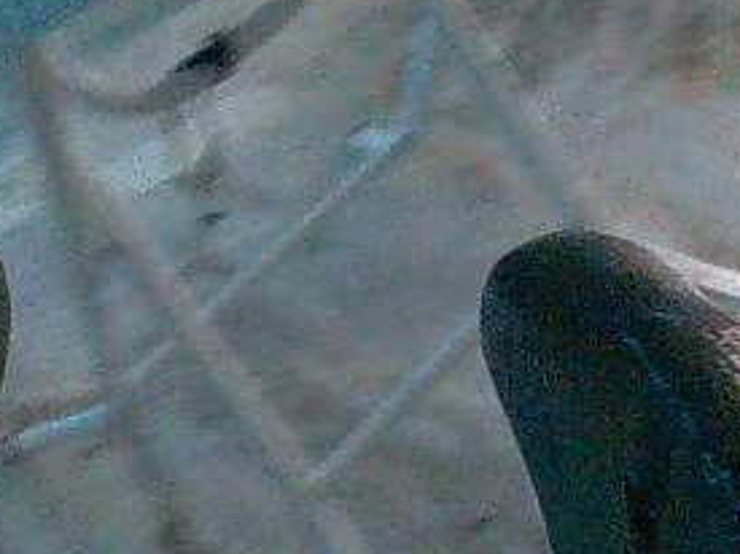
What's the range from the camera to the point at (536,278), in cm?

9.9

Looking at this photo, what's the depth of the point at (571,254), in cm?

9.6

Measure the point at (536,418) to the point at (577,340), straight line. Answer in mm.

14

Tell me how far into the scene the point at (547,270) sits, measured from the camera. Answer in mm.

97

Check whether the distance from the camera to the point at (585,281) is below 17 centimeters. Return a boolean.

True

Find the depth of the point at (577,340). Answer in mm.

88

